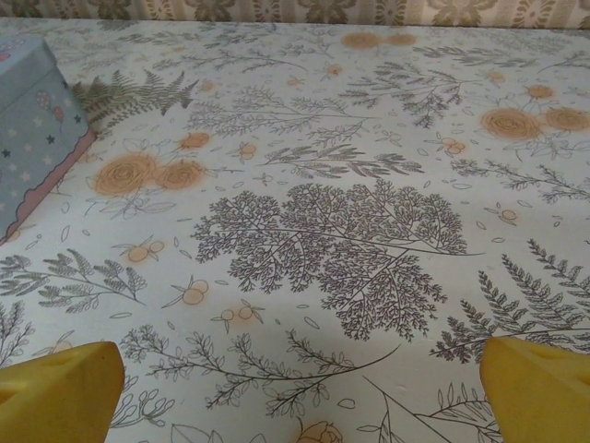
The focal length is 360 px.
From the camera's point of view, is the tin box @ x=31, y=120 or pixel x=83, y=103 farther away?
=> pixel x=83, y=103
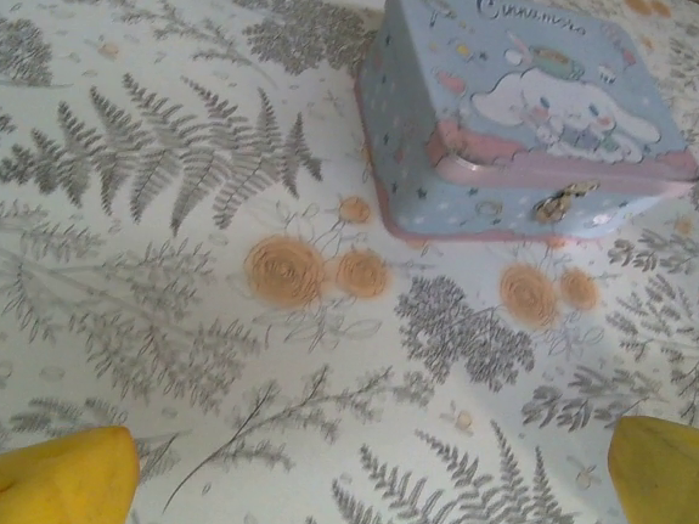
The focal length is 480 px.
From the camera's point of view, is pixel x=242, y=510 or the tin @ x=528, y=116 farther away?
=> the tin @ x=528, y=116
